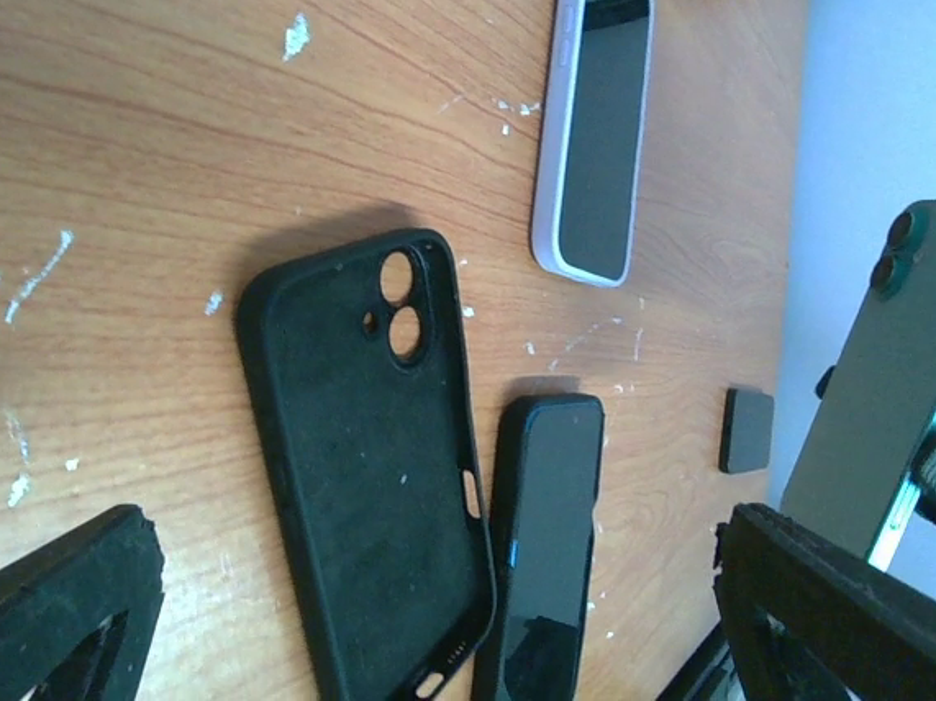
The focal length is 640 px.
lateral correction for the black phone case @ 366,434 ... Left
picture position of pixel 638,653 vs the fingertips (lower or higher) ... Lower
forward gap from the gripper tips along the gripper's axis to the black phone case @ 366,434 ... 0.083 meters
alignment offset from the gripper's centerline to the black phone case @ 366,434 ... 0.021 meters left and 0.040 meters down
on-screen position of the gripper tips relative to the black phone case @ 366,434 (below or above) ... Below
